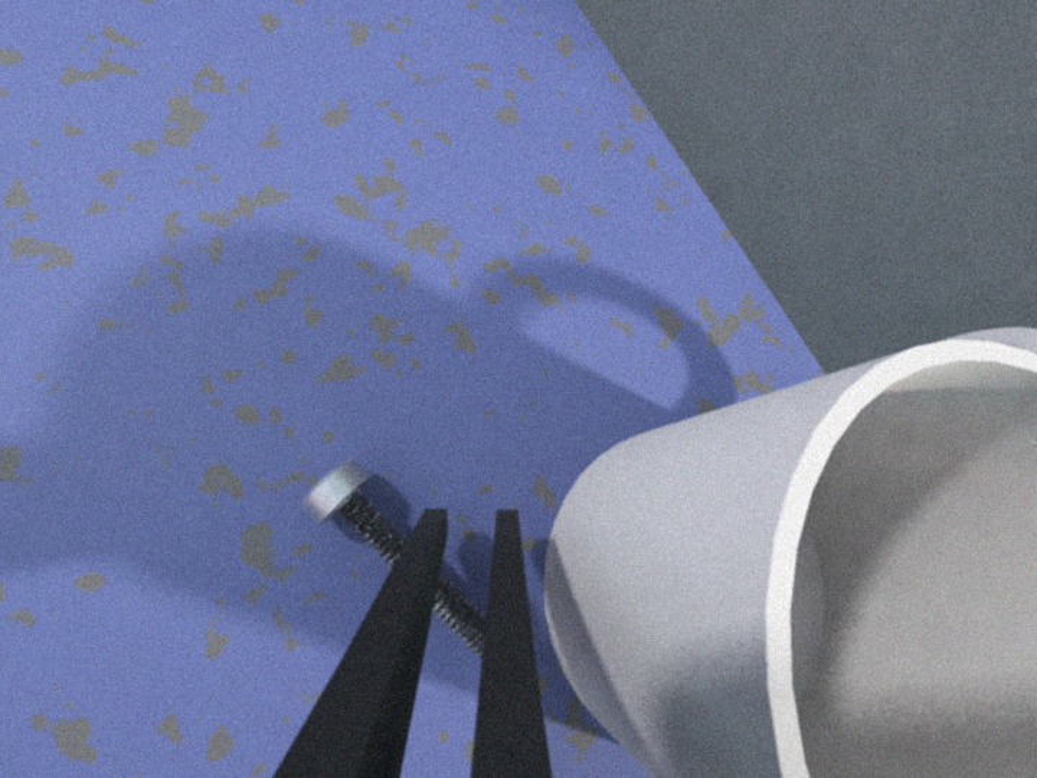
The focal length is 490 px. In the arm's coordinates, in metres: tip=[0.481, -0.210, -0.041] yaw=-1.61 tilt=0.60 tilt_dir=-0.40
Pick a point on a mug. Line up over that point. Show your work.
Mug: at (869, 587)
Spot straight below the gripper: (464, 519)
Error right in the picture: about 0.105 m
Error up in the picture: about -0.016 m
Picture right, in the arm's axes = (cos(yaw), sin(yaw)) = (cos(-1.61), sin(-1.61)) = (-0.039, -0.999)
Picture up, in the arm's axes = (-sin(yaw), cos(yaw)) = (0.999, -0.039)
Move = error right * picture right + error up * picture up = 0.105 * (-0.039, -0.999) + (-0.016) * (0.999, -0.039) = (-0.020, -0.104) m
New position = tip + move = (0.481, -0.210) + (-0.020, -0.104) = (0.461, -0.314) m
Length of the move = sqrt((-0.020)^2 + (-0.104)^2) = 0.106 m
Lined up before moving (within 0.02 m)? 0.106 >= 0.02, so no
